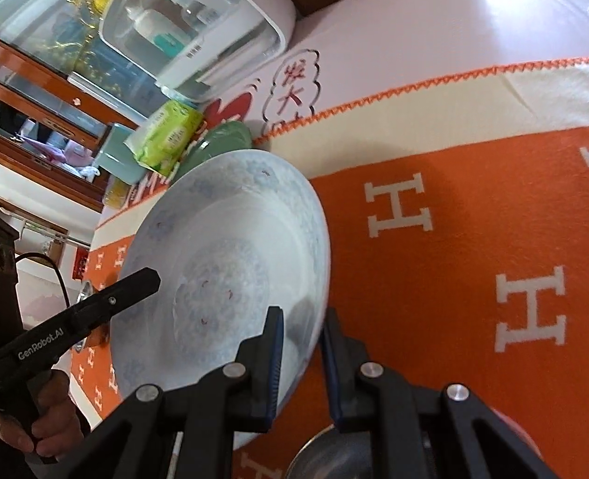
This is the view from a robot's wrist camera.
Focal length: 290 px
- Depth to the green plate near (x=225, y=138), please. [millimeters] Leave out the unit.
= 349
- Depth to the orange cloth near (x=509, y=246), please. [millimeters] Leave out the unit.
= 133
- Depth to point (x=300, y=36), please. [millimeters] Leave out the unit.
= 383
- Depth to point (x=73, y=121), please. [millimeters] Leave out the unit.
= 758
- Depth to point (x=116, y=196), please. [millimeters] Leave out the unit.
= 581
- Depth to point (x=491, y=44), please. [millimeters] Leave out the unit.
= 173
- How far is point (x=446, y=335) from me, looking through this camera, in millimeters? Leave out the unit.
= 141
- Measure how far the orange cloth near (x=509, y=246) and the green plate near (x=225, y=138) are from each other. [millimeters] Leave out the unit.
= 335
